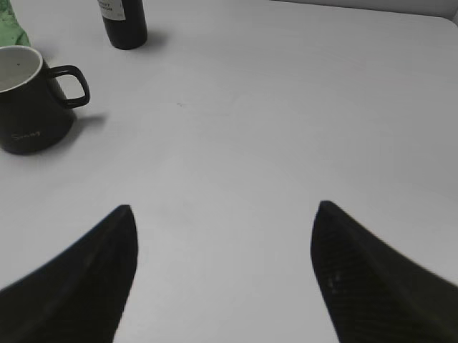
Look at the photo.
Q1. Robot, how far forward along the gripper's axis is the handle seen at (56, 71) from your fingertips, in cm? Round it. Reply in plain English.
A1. The axial distance from the jaws to the handle seen at (56, 71) is 29 cm.

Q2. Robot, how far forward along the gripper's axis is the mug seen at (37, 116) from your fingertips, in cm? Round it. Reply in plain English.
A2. The axial distance from the jaws to the mug seen at (37, 116) is 26 cm.

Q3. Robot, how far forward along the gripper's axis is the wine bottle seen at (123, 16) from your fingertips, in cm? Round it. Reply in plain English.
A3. The axial distance from the jaws to the wine bottle seen at (123, 16) is 42 cm.

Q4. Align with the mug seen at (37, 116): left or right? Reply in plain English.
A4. In the photo, the mug seen at (37, 116) is found to the left of the gripper.

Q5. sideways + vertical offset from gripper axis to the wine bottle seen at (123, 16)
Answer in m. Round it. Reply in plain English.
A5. To center the wine bottle seen at (123, 16) on the tool axis, the gripper moves 0.13 m left and 0.05 m up.

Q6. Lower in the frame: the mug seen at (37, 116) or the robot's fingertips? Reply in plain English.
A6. The robot's fingertips are lower in the frame.

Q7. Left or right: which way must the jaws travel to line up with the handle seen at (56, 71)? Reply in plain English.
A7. The handle seen at (56, 71) is positioned to the gripper's left.

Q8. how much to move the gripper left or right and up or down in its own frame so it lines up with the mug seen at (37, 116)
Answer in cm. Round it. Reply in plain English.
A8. To line the gripper up with the mug seen at (37, 116) in its own frame, it should move 19 cm left and 4 cm down.

